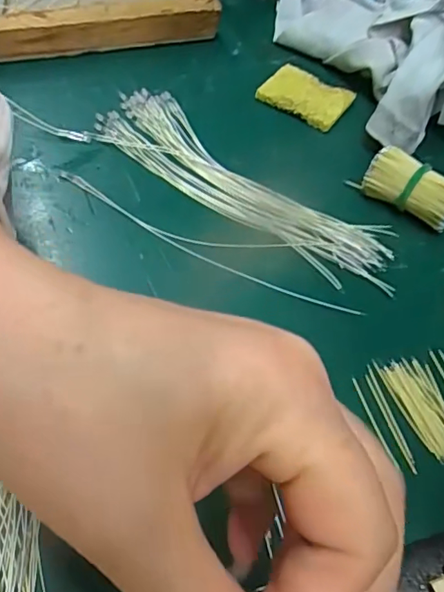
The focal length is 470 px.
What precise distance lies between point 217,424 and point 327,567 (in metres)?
0.039

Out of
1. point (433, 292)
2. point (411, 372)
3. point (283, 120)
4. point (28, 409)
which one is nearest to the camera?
point (28, 409)

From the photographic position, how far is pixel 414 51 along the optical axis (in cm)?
32.4

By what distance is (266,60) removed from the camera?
385 millimetres

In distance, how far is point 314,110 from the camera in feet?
1.137

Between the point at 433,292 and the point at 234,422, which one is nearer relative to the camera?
the point at 234,422

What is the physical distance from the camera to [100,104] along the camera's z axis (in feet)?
1.070

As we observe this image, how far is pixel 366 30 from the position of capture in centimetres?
37.0

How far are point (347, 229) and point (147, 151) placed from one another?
124mm

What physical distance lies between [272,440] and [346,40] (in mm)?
343

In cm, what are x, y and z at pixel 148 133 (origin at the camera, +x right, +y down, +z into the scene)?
(-5.0, -9.6, 31.5)

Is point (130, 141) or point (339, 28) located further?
point (339, 28)

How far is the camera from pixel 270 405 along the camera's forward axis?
0.318ft

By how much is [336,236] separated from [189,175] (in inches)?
3.61

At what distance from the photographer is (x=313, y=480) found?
0.097 meters

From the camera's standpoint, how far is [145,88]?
0.333 metres

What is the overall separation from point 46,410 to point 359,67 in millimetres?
344

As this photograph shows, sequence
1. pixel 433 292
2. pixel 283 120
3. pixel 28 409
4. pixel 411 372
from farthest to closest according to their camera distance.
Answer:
1. pixel 283 120
2. pixel 433 292
3. pixel 411 372
4. pixel 28 409

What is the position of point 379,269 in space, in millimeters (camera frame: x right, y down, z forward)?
(78, -9, 277)

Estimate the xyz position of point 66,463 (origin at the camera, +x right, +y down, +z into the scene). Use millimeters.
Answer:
(-31, 33, 85)

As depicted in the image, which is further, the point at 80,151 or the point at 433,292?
the point at 80,151

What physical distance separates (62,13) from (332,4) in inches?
7.34

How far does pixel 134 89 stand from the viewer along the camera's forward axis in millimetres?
335
